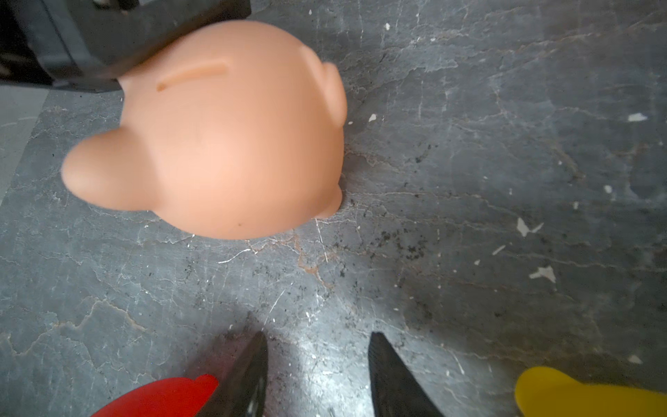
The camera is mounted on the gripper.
[request] Estimate, in the real 3D scene, the distance from pixel 109,267 to pixel 420,31. Tell me briefly.
[reply] 345mm or so.
[request] Tell me the distance between the camera and pixel 490,284. Tell me briefly.
[reply] Maybe 133mm.
[request] Camera-to-pixel 115,54 range? Answer in a sentence.
[reply] It's about 77mm away.
[request] What depth would a depth sensor at the camera report for pixel 184,132? Tell me briefly.
[reply] Roughly 80mm.
